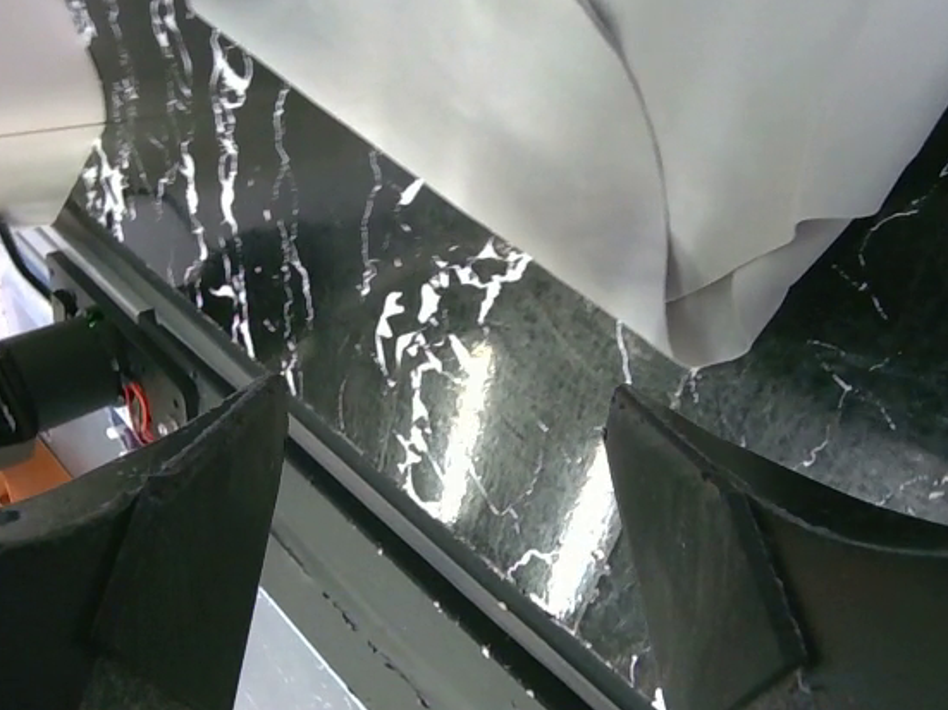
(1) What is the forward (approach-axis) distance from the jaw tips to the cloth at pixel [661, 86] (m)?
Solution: 0.051 metres
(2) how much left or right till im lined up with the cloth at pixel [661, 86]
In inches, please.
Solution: 1.9 inches right
